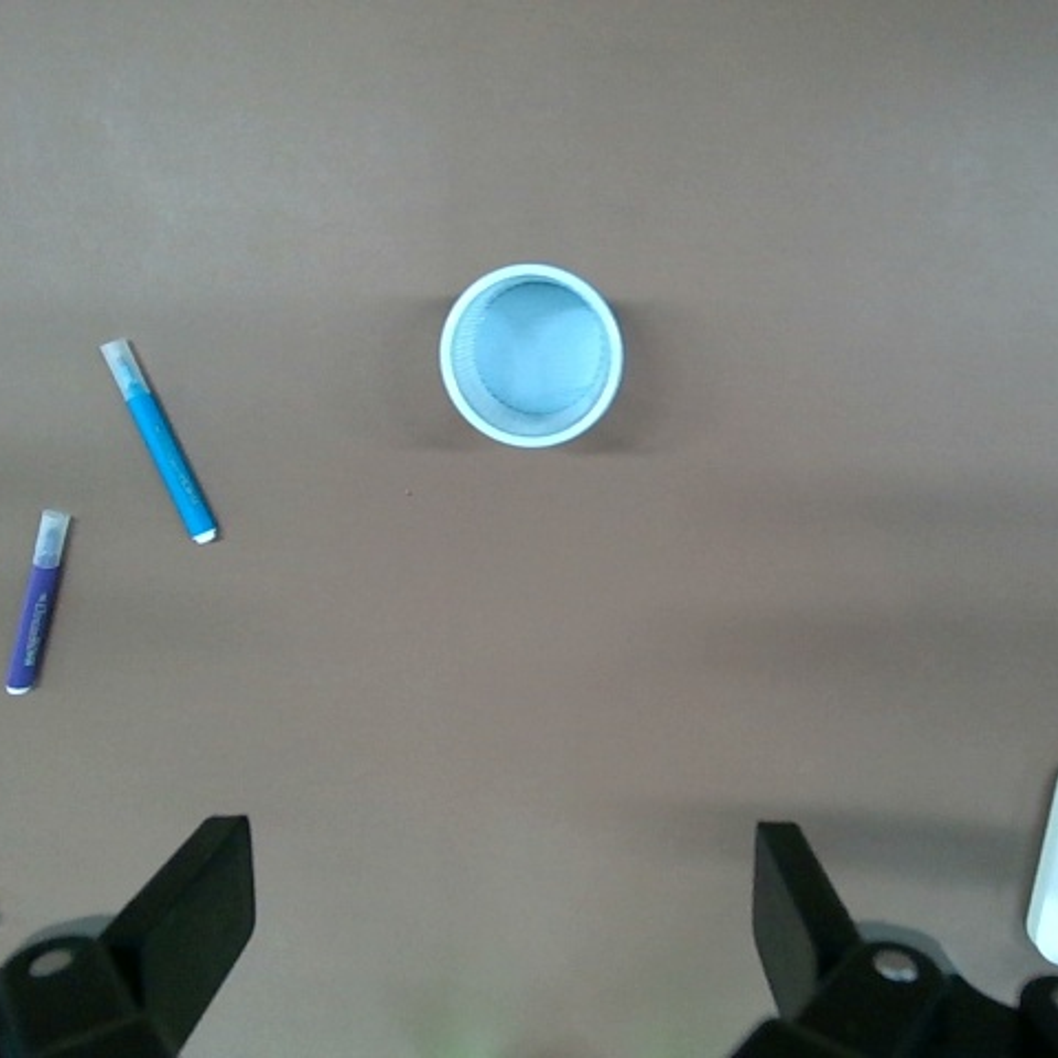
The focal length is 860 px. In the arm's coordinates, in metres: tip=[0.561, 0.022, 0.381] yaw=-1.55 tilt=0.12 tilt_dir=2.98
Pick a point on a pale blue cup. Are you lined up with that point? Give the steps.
Pale blue cup: at (532, 342)
Going straight down, the gripper lands at: (559, 484)
Gap right in the picture ≈ -0.014 m
Gap up in the picture ≈ 0.088 m
Picture right, in the arm's axes = (cos(yaw), sin(yaw)) = (cos(-1.55), sin(-1.55)) = (0.021, -1.000)
Picture up, in the arm's axes = (-sin(yaw), cos(yaw)) = (1.000, 0.021)
Move = gap right · picture right + gap up · picture up = -0.014 · (0.021, -1.000) + 0.088 · (1.000, 0.021) = (0.088, 0.016) m
New position = tip + move = (0.561, 0.022) + (0.088, 0.016) = (0.649, 0.038) m
Distance to move = √(0.088² + 0.016²) = 0.089 m
Lined up (within 0.02 m)? 0.089 ≥ 0.02, so no
